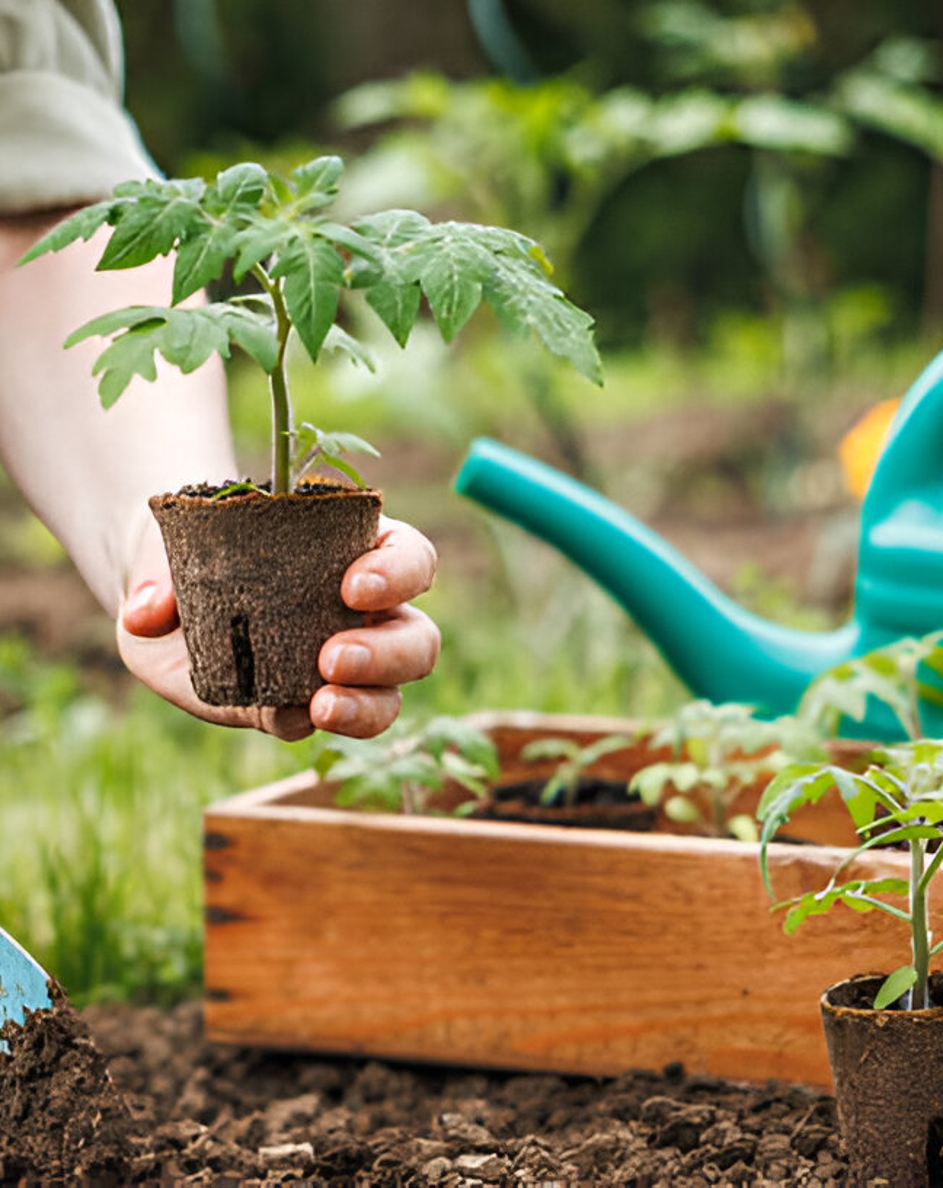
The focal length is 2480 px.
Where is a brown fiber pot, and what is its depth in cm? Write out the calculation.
Position in the image: (264, 585)
Edges: (220, 702), (304, 486)
Apparent size = sqrt((304 - 220)^2 + (702 - 486)^2) = 232 px
True size ≈ 6.8 cm
Depth = focal length * true size / apparent size = 2480 * 6.8 / 232 = 72.7 cm
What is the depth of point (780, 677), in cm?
96.7
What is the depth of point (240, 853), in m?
0.919
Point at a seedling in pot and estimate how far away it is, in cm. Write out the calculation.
Position in the image: (264, 328)
Edges: (224, 703), (333, 157)
Apparent size = sqrt((333 - 224)^2 + (703 - 157)^2) = 557 px
True size ≈ 15.6 cm
Depth = focal length * true size / apparent size = 2480 * 15.6 / 557 = 69.5 cm
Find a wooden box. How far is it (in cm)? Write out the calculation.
Position in the image: (520, 935)
Edges: (211, 912), (939, 929)
Apparent size = sqrt((939 - 211)^2 + (929 - 912)^2) = 728 px
True size ≈ 25.9 cm
Depth = focal length * true size / apparent size = 2480 * 25.9 / 728 = 88.2 cm
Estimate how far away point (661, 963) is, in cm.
85.7
